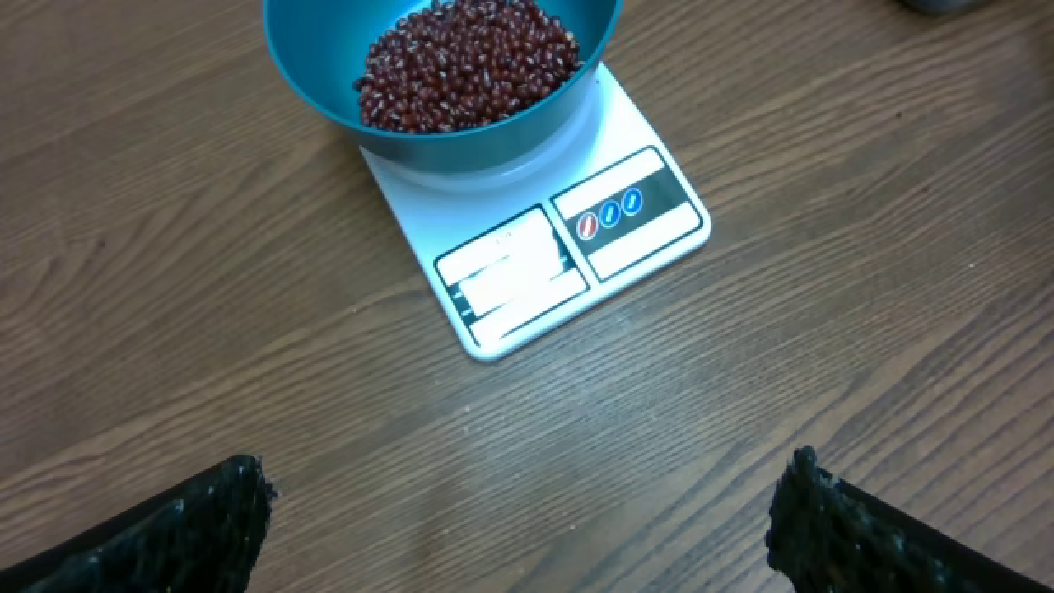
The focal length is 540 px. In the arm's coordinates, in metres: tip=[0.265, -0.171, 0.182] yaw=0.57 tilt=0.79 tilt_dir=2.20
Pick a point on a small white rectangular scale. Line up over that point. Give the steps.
Small white rectangular scale: at (536, 233)
Going straight down, the gripper lands at: (549, 483)
Gap right in the image ≈ -0.006 m
Gap up in the image ≈ 0.130 m
Image right, in the arm's axes = (cos(yaw), sin(yaw)) = (cos(0.57), sin(0.57)) = (0.842, 0.540)
Image up, in the arm's axes = (-sin(yaw), cos(yaw)) = (-0.540, 0.842)
Move = gap right × image right + gap up × image up = -0.006 × (0.842, 0.540) + 0.130 × (-0.540, 0.842) = (-0.075, 0.106) m
Target = tip + move = (0.265, -0.171) + (-0.075, 0.106) = (0.190, -0.065) m
Length of the move = √((-0.075)² + 0.106²) = 0.130 m
Already lined up (within 0.02 m)? 0.130 ≥ 0.02, so no
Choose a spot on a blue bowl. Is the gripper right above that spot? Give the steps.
Blue bowl: at (323, 32)
Going straight down, the gripper lands at: (549, 483)
Gap right in the image ≈ -0.117 m
Gap up in the image ≈ 0.225 m
Image right, in the arm's axes = (cos(yaw), sin(yaw)) = (cos(0.57), sin(0.57)) = (0.842, 0.540)
Image up, in the arm's axes = (-sin(yaw), cos(yaw)) = (-0.540, 0.842)
Move = gap right × image right + gap up × image up = -0.117 × (0.842, 0.540) + 0.225 × (-0.540, 0.842) = (-0.220, 0.126) m
Target = tip + move = (0.265, -0.171) + (-0.220, 0.126) = (0.045, -0.045) m
Length of the move = √((-0.220)² + 0.126²) = 0.254 m
Lined up (within 0.02 m)? 0.254 ≥ 0.02, so no
